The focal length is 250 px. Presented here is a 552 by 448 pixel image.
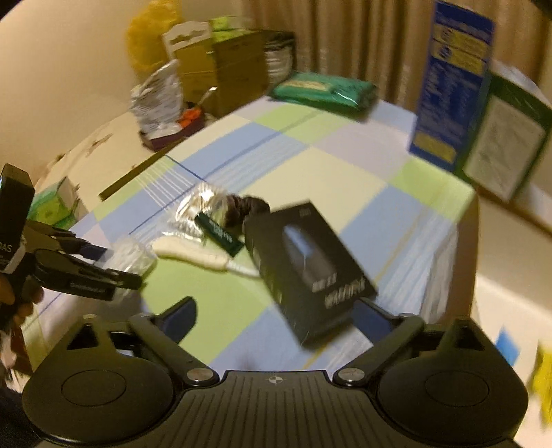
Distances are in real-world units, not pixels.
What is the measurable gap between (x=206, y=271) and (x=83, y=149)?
55.96 inches

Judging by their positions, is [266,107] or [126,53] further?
[126,53]

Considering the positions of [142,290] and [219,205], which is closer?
[142,290]

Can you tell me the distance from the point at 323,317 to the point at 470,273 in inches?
4.54

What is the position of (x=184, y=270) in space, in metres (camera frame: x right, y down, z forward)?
(-0.103, 0.036, 0.282)

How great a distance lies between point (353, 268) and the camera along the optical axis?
0.725ft

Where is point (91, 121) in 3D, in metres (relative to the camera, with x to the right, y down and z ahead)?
(-1.110, -0.710, 1.155)

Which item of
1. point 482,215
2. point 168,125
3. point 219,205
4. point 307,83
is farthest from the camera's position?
point 168,125

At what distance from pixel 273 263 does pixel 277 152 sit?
0.792 ft

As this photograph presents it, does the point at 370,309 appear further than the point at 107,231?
No

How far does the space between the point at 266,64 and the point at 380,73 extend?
600mm

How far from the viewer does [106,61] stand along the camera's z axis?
97.8 centimetres

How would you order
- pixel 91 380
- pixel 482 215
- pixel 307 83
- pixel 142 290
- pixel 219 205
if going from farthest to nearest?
pixel 307 83 → pixel 219 205 → pixel 142 290 → pixel 482 215 → pixel 91 380

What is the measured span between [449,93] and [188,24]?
1376 mm

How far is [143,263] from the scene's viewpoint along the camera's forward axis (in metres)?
0.267

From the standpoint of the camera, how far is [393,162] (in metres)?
0.371

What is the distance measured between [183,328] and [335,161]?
34.0 cm

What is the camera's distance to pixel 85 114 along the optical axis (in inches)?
43.18

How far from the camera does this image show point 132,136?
1075 mm

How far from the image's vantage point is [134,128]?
1.131m

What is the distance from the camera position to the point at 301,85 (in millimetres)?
480

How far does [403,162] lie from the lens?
37.0 cm

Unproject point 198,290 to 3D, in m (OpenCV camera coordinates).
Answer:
(-0.082, 0.055, 0.265)
